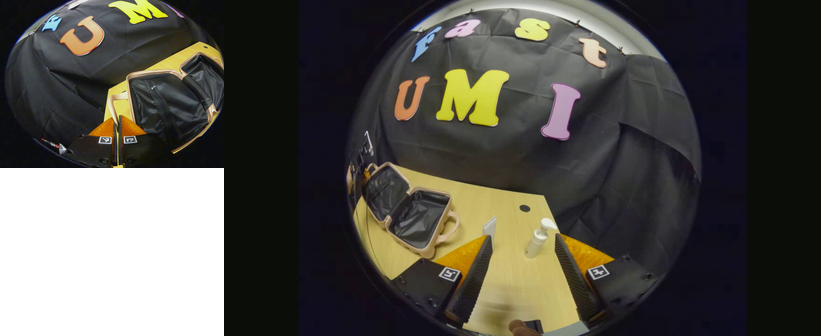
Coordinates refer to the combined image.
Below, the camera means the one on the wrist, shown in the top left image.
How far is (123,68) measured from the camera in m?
0.480

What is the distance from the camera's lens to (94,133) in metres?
0.077

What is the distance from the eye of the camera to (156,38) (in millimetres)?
320

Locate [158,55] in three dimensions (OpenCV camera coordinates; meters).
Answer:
(0.301, -0.220, 0.390)

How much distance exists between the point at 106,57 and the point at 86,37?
0.209 metres

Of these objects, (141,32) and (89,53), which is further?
(89,53)

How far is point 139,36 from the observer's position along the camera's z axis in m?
0.335

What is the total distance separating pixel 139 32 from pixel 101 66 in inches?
13.66

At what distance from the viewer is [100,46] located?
40.2 centimetres

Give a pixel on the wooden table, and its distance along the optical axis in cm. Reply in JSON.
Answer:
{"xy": [170, 61], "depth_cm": 35.9}

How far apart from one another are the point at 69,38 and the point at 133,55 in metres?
0.461

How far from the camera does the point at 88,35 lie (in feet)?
1.173

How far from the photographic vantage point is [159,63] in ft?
1.360

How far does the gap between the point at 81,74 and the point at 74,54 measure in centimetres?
17.8

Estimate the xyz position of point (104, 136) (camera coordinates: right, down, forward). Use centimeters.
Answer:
(-1.1, 7.4, 7.1)

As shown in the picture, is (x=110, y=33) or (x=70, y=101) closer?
(x=110, y=33)

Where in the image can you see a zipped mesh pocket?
(174, 100)

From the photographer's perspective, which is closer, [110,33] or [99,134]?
[99,134]

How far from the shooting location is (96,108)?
0.610 m

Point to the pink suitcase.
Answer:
[172,72]
